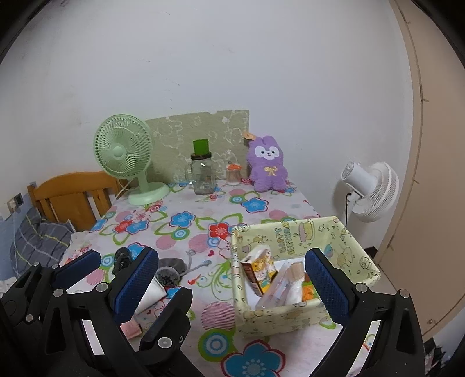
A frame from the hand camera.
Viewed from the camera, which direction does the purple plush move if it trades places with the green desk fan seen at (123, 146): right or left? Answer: left
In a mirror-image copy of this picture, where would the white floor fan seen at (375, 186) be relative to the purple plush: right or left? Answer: left
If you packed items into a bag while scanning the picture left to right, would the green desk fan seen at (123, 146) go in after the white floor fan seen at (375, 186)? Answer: no
